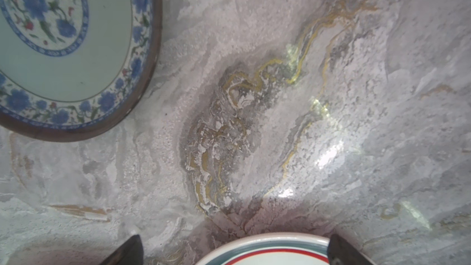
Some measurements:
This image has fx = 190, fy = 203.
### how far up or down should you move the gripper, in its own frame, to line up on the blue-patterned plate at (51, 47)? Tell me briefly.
Shift 82 mm up.

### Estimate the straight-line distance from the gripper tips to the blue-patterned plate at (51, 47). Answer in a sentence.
Measured at the fingertips, my distance to the blue-patterned plate at (51, 47) is 153 mm.

